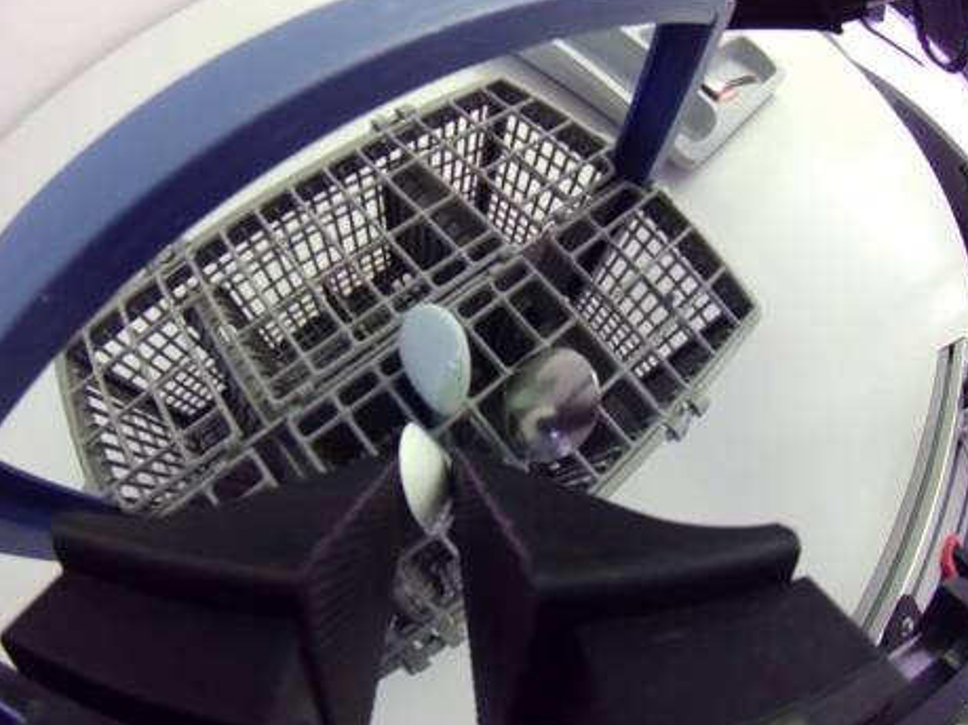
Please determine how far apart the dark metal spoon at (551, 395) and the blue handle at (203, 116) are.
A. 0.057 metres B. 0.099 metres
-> B
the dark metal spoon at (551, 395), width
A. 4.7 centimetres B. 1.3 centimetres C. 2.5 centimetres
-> C
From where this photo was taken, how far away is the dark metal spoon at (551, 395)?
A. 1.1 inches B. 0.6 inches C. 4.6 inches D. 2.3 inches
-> C
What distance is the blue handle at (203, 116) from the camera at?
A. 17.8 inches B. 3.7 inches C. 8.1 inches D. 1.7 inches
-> D
